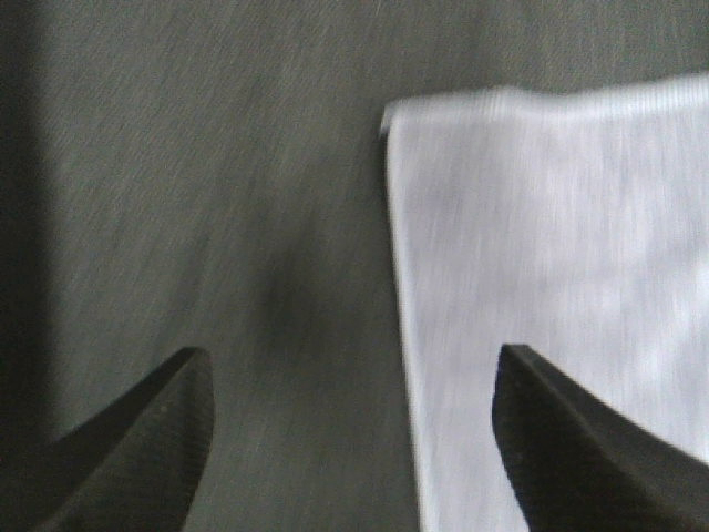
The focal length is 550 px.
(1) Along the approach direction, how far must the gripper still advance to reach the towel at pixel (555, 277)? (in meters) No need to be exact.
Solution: 0.09 m
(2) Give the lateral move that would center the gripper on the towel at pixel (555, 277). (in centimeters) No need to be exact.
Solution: 8 cm to the right
